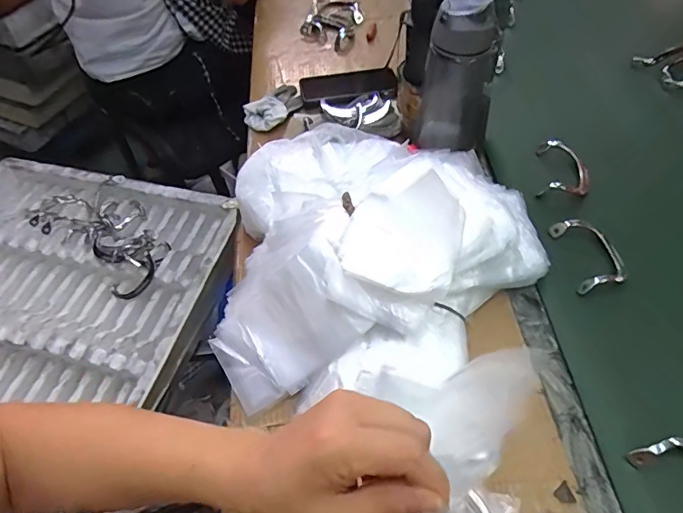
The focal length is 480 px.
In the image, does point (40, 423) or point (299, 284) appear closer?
point (40, 423)

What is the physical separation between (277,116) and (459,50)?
1.062 ft

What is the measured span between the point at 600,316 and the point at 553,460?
25.7 centimetres

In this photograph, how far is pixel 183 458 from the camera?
30.1cm

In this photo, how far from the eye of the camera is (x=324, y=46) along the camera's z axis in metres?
0.89

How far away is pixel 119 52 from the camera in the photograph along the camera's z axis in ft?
3.14

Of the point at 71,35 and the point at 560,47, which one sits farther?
the point at 71,35

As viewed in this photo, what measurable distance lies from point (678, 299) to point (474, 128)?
13.38 inches

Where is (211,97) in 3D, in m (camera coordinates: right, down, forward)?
(-0.283, -0.347, 1.053)

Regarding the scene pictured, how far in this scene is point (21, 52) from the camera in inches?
55.00

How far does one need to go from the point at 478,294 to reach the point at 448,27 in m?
0.29

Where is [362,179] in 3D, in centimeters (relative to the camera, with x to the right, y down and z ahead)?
(2.5, -9.0, 56.3)

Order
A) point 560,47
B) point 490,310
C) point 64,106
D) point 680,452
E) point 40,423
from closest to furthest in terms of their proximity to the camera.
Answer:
point 40,423 → point 680,452 → point 490,310 → point 560,47 → point 64,106

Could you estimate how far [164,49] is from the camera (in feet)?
3.19

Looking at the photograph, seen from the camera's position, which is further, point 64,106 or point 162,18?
point 64,106

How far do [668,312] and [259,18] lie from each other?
2.854 ft

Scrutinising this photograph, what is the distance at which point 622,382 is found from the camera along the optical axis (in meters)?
0.63

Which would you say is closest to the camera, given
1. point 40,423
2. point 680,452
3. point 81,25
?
point 40,423

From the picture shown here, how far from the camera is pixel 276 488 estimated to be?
26.5 centimetres

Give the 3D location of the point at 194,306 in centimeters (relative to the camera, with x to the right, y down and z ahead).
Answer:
(-24.0, 8.1, 79.0)

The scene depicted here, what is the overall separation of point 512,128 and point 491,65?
0.23m

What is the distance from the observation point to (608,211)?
63.8cm

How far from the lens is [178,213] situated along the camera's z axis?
0.94 meters
